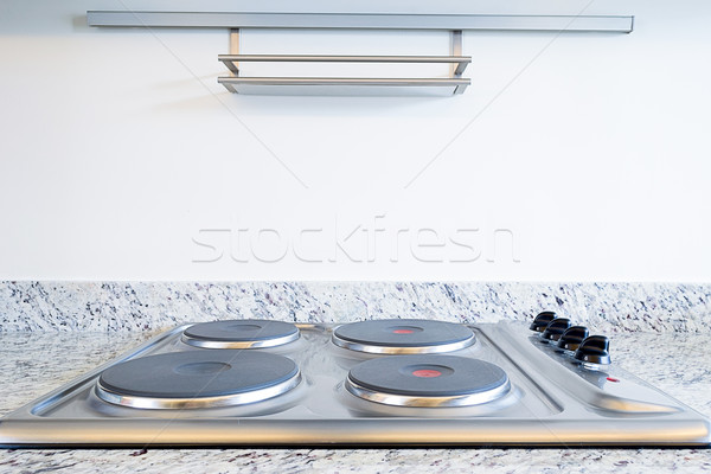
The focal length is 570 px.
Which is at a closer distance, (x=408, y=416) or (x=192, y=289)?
(x=408, y=416)

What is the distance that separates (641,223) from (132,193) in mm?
1127

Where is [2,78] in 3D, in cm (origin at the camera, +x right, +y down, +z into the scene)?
(-77, -35, 124)

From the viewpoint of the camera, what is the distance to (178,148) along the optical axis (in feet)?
4.09

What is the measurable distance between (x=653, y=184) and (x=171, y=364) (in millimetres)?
1069

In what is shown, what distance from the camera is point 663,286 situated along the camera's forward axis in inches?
48.5

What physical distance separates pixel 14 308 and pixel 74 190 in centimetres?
28

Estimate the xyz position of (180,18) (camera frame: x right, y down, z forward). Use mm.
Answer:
(-376, -470, 1221)

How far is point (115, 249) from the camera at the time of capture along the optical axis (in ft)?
4.10

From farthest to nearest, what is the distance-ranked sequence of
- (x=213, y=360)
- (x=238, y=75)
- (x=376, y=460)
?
(x=238, y=75)
(x=213, y=360)
(x=376, y=460)

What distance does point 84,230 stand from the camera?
4.09 ft

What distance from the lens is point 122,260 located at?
1.25 metres

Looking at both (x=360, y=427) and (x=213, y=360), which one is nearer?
(x=360, y=427)

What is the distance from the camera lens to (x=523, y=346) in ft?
3.09

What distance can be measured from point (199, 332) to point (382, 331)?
1.06 feet

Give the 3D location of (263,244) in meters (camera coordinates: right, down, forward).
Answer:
(-0.20, 0.02, 1.25)

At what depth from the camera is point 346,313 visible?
48.9 inches

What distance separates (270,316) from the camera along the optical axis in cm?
125

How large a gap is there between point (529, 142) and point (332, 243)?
49cm

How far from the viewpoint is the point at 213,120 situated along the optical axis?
49.1 inches

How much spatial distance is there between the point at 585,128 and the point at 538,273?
0.34m

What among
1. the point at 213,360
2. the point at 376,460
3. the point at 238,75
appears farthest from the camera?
the point at 238,75
